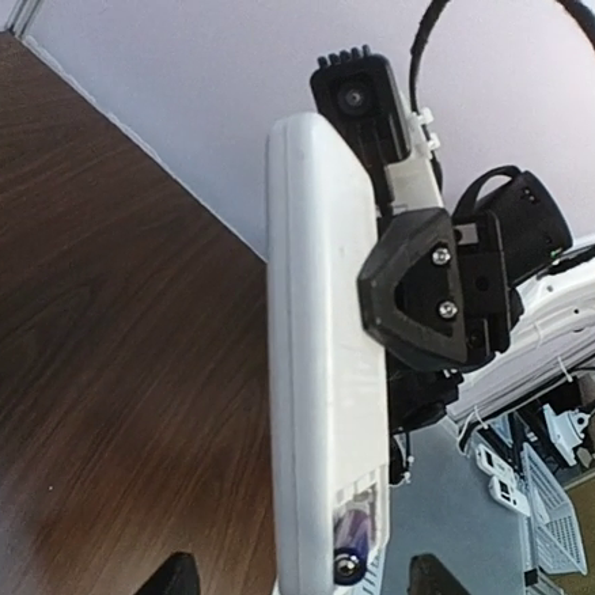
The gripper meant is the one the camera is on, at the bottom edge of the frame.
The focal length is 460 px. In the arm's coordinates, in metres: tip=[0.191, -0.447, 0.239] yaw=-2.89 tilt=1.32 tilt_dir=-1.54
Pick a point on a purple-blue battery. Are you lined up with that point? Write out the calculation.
Purple-blue battery: at (355, 526)
Going straight down, the gripper lands at: (295, 579)
Gap right in the image ~ 0.013 m
Gap up in the image ~ 0.015 m
Image right, in the arm's axes = (cos(yaw), sin(yaw)) = (cos(-2.89), sin(-2.89)) = (-0.969, -0.249)
Image up, in the arm's axes = (-sin(yaw), cos(yaw)) = (0.249, -0.969)
Move = gap right * image right + gap up * image up = 0.013 * (-0.969, -0.249) + 0.015 * (0.249, -0.969) = (-0.009, -0.018) m
Target = tip + move = (0.191, -0.447) + (-0.009, -0.018) = (0.182, -0.465) m
Length of the move = sqrt((-0.009)**2 + (-0.018)**2) = 0.02012 m
Lined up (within 0.02 m)? 0.02012 >= 0.02, so no
